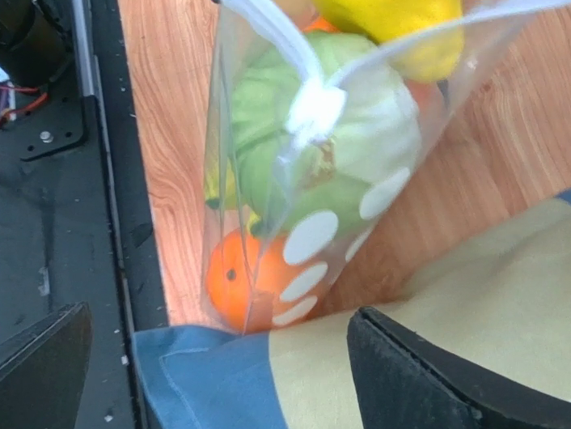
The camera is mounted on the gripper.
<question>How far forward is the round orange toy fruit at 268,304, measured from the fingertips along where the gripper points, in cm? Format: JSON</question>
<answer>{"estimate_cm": 8.9}</answer>
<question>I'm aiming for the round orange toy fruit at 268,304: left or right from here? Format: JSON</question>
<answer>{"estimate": "right"}</answer>
